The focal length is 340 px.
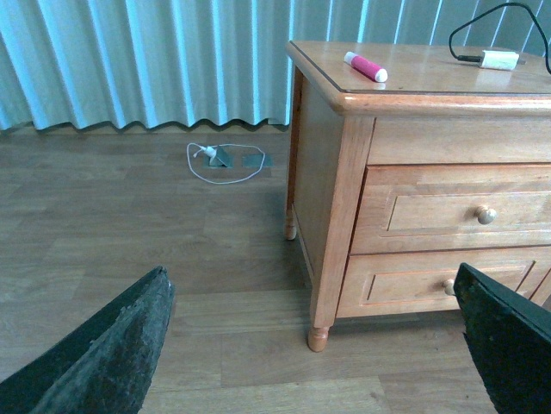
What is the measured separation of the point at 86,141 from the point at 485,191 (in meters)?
1.558

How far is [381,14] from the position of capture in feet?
4.497

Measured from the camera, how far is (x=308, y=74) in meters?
0.489

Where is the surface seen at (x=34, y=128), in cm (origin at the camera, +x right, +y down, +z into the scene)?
(-110.6, -38.2, 156.1)

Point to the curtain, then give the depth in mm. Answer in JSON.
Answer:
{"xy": [130, 61], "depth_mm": 1408}

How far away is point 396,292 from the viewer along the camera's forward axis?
0.581m

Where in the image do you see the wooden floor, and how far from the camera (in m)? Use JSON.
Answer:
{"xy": [130, 224], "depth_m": 1.008}

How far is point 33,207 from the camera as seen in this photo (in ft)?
3.527

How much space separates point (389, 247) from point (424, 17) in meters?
1.275

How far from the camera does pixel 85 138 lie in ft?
5.085

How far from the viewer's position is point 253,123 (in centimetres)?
159.2

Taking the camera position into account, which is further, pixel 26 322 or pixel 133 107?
pixel 133 107

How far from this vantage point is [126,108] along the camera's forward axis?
1525 millimetres

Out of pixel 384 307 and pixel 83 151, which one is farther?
pixel 83 151

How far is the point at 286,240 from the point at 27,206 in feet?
2.728

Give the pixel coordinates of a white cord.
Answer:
(225, 159)

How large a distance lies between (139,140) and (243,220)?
800 mm

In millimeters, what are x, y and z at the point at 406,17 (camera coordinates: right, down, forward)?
(535, -786, 1382)

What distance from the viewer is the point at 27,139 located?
153.1 cm

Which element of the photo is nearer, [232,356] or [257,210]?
[232,356]
